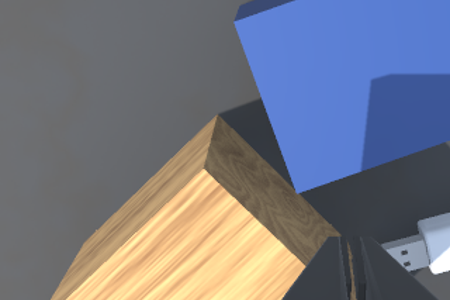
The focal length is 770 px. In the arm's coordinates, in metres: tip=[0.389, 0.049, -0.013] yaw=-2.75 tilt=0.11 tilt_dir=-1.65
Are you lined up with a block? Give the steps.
Block: pixel (367, 64)
Spot straight below the gripper: (322, 153)
Gap right in the picture: about 0.006 m
Gap up in the picture: about 0.032 m
Picture right, in the arm's axes = (cos(yaw), sin(yaw)) = (cos(-2.75), sin(-2.75)) = (-0.924, -0.382)
Picture up, in the arm's axes = (-sin(yaw), cos(yaw)) = (0.382, -0.924)
Move = gap right * picture right + gap up * picture up = 0.006 * (-0.924, -0.382) + 0.032 * (0.382, -0.924) = (0.007, -0.032) m
New position = tip + move = (0.389, 0.049) + (0.007, -0.032) = (0.396, 0.017) m
Distance to move = sqrt(0.007^2 + (-0.032)^2) = 0.033 m
Lined up (within 0.02 m)? 0.033 >= 0.02, so no
